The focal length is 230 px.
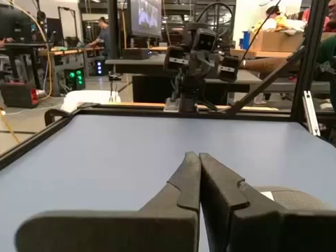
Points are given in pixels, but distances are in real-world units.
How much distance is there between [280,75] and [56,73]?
360.7cm

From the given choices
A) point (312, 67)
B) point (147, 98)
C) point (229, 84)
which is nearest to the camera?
point (312, 67)

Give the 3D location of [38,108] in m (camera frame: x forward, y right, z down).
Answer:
(3.328, -1.850, -0.246)

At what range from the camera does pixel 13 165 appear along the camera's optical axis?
0.469 meters

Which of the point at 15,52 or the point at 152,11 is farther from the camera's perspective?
the point at 15,52

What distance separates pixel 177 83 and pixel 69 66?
134.19 inches

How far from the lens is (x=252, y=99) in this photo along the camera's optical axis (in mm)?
742

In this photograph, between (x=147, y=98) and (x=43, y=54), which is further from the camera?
(x=43, y=54)

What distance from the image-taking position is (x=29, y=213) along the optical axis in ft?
1.120

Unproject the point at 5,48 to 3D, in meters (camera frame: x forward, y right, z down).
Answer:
(3.235, -2.244, -1.073)

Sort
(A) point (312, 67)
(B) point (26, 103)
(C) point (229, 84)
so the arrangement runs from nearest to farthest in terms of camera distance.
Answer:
1. (A) point (312, 67)
2. (C) point (229, 84)
3. (B) point (26, 103)

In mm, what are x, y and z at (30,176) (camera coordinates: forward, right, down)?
(431, -256, 95)

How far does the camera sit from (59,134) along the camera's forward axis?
24.32 inches

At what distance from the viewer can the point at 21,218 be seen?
331mm

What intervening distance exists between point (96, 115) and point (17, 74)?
3.369m

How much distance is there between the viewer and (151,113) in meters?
0.782

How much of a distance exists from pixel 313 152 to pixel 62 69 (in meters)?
3.787

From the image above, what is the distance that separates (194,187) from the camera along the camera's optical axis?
0.072m

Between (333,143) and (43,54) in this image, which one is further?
(43,54)

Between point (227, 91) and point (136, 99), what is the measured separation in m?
0.621

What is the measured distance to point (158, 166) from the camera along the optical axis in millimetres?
469

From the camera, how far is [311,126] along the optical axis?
654mm

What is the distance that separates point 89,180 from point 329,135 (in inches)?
30.95
